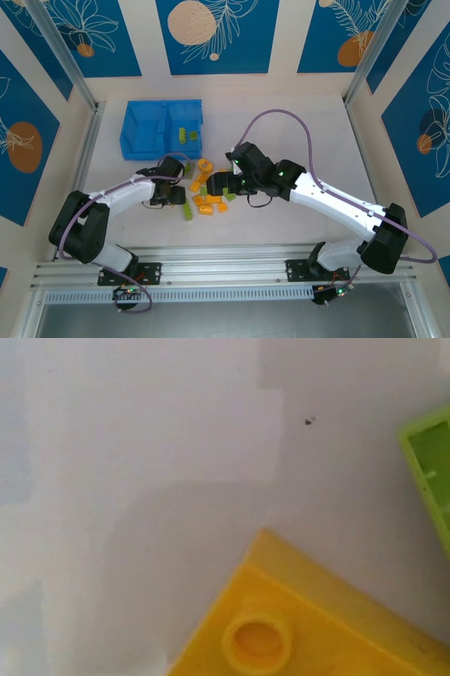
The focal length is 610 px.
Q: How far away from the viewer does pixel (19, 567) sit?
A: Looks like 0.114 m.
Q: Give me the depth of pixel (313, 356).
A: Depth: 0.096 m.
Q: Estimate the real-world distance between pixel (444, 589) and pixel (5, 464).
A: 0.077 m or so.
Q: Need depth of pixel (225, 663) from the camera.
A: Estimated at 0.091 m.
